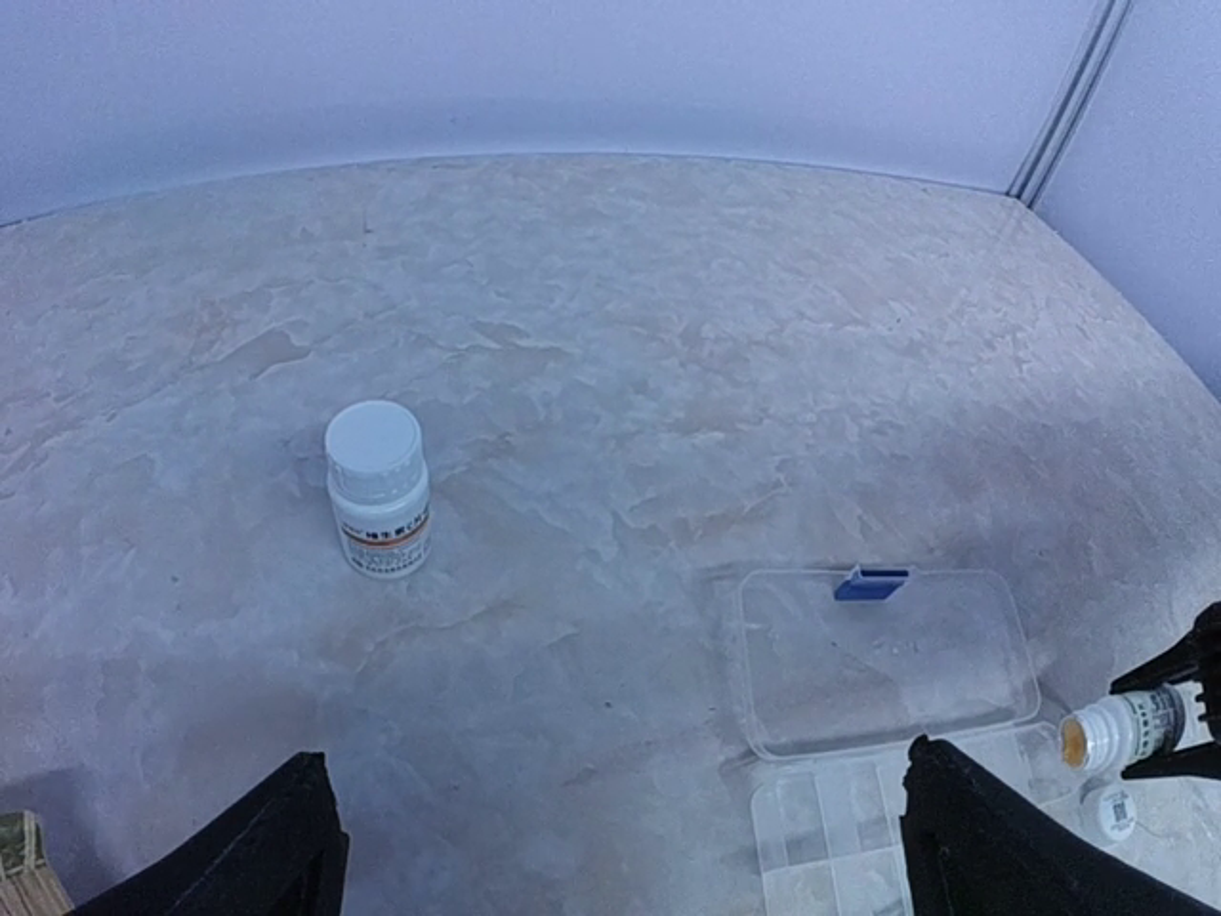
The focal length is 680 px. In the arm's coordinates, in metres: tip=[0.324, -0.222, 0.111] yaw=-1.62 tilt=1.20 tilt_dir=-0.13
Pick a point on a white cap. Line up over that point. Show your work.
White cap: at (374, 449)
Where the gripper would land: (550, 872)
Offset right in the image: about -0.062 m
Offset up in the image: about 0.103 m
Image right, in the arm's axes = (cos(yaw), sin(yaw)) = (cos(-1.62), sin(-1.62)) = (-0.049, -0.999)
Image up, in the arm's axes = (-sin(yaw), cos(yaw)) = (0.999, -0.049)
Move = offset right * image right + offset up * image up = -0.062 * (-0.049, -0.999) + 0.103 * (0.999, -0.049) = (0.106, 0.057) m
New position = tip + move = (0.324, -0.222) + (0.106, 0.057) = (0.430, -0.165) m
Distance to move = sqrt(0.106^2 + 0.057^2) = 0.120 m
Lined up to begin with (within 0.02 m)? 0.120 >= 0.02, so no
